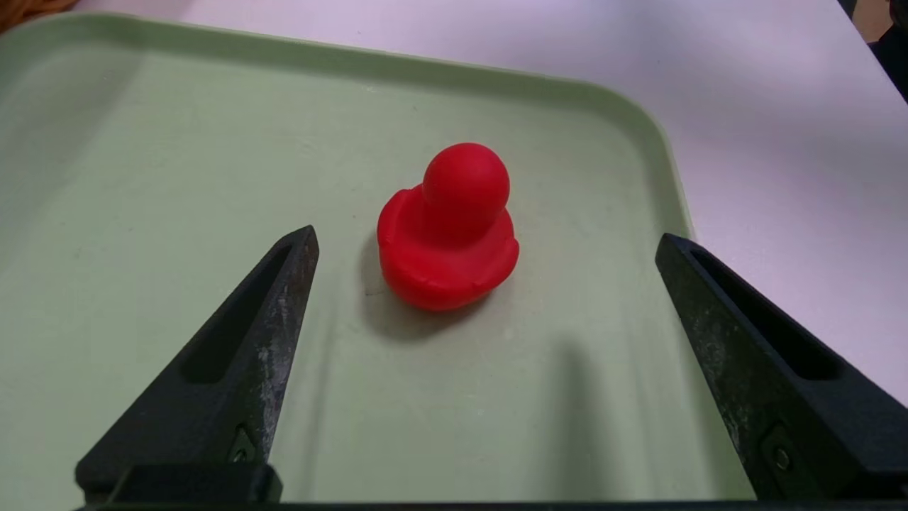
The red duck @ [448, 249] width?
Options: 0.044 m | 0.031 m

0.044 m

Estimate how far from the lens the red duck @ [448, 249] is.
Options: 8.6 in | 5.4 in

5.4 in

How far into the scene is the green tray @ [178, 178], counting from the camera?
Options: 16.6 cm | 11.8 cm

16.6 cm

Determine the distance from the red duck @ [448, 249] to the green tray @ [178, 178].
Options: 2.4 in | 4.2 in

4.2 in

